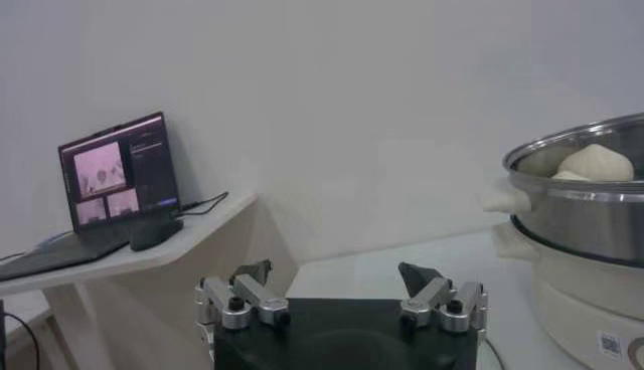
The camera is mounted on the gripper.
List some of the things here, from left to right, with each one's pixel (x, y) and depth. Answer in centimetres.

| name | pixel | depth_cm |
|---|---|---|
| black laptop | [120, 175] | 86.8 |
| black computer mouse | [143, 235] | 57.8 |
| white steamed bun | [562, 175] | 42.8 |
| white electric steamer pot | [583, 242] | 30.0 |
| white steamed bun | [596, 162] | 41.0 |

